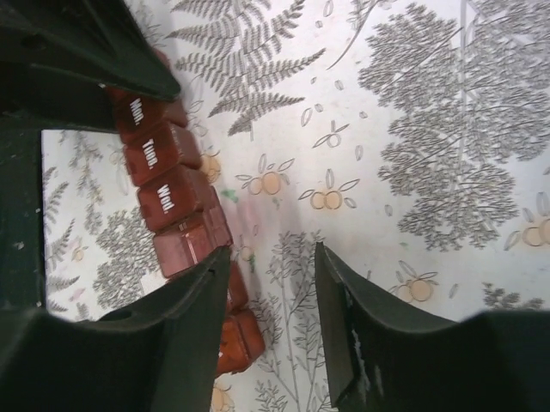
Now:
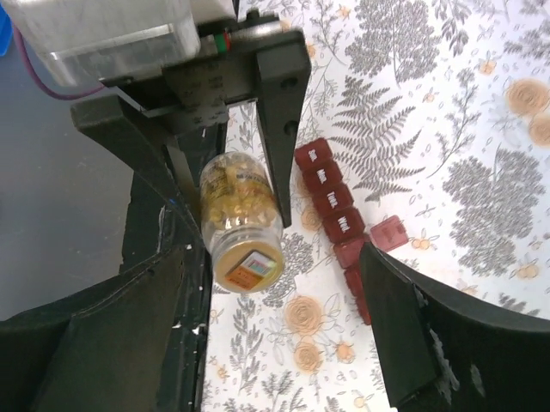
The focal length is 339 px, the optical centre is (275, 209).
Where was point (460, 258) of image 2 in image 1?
[400, 220]
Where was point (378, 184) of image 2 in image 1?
[248, 100]
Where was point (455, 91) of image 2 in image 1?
out of view
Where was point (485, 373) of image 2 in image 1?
on the gripper
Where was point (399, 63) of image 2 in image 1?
out of view
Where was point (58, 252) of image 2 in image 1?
out of view
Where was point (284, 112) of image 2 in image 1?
moved
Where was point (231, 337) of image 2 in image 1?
hidden
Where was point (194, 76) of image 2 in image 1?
out of view
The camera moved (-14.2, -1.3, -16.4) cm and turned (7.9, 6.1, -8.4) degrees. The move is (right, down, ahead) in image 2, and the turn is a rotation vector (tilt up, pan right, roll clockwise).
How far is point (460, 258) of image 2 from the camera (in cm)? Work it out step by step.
Same point in image 1: (400, 220)
Lens distortion: small
Without the rotation = (400, 220) rotated by (-7.9, -6.1, 8.4) degrees = (356, 281)
Shift in x = 356 - 460 = -104 px
Pixels from centre = 356 - 275 = 81 px
Depth = (focal length * move right - pixels from centre * move ahead) / shift = (339 * (-14.2) - 81 * (-16.4)) / (-104) = (-4813.8 - (-1328.4)) / (-104) = -3485.4 / (-104) = 33.5 cm
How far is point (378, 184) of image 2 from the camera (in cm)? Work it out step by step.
Same point in image 1: (248, 100)
Lens distortion: small
Without the rotation = (248, 100) rotated by (-7.9, -6.1, 8.4) degrees = (225, 143)
Shift in x = 225 - 378 = -153 px
Pixels from centre = 225 - 275 = -50 px
Depth = (focal length * move right - pixels from centre * move ahead) / shift = (339 * (-14.2) - (-50) * (-16.4)) / (-153) = (-4813.8 - 820) / (-153) = -5633.8 / (-153) = 36.8 cm
